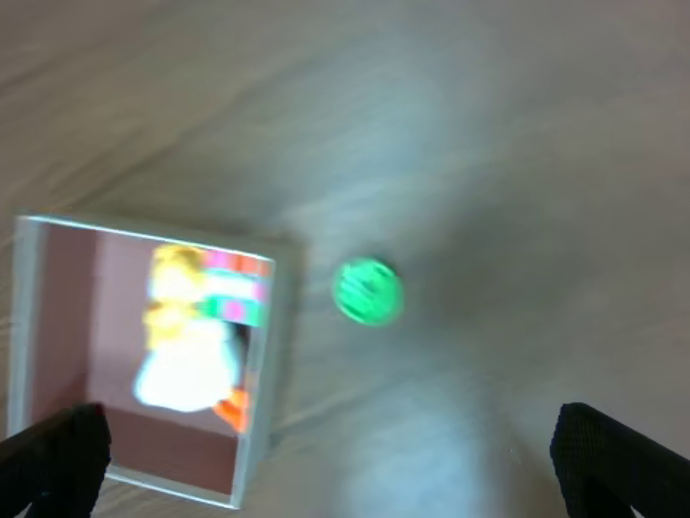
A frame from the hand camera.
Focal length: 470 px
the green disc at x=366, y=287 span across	0.054 m
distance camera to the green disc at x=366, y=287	0.375 m
